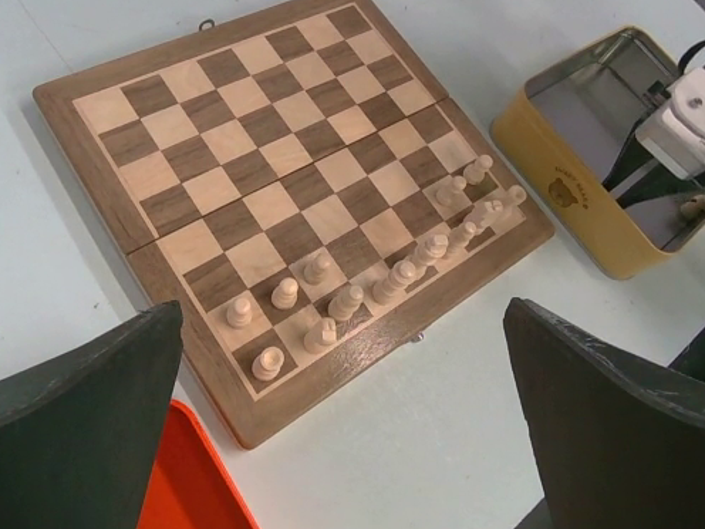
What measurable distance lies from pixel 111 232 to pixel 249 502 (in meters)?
0.19

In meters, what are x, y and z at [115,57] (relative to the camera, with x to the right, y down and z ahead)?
(-0.186, -0.162, 0.426)

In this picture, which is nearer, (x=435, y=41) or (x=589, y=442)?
(x=589, y=442)

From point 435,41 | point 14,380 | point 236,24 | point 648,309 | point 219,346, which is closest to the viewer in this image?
point 14,380

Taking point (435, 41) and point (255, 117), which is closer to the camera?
point (255, 117)

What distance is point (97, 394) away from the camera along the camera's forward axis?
0.10 metres

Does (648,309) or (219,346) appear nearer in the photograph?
(219,346)

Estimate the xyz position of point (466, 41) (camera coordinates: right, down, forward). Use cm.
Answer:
(11.1, -21.7, 53.1)

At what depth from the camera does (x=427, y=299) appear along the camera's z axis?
0.39 metres

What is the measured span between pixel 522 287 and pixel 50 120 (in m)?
0.37

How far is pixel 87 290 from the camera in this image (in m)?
0.36

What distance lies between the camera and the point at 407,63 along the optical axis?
1.533 ft

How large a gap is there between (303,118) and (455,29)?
21.4 centimetres

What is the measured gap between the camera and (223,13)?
1.536 feet

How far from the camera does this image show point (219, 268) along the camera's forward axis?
36.2cm

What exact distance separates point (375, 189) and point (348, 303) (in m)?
0.11

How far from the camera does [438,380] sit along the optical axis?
0.40m

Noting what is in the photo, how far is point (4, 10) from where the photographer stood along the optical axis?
0.42 meters

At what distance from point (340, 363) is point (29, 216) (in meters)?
0.23

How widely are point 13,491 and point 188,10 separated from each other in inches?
18.32

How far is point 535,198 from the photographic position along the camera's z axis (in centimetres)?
48.1

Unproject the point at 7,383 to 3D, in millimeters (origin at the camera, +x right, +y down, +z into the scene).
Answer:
(-58, 20, 93)

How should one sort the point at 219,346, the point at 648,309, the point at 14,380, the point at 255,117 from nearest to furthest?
the point at 14,380
the point at 219,346
the point at 255,117
the point at 648,309
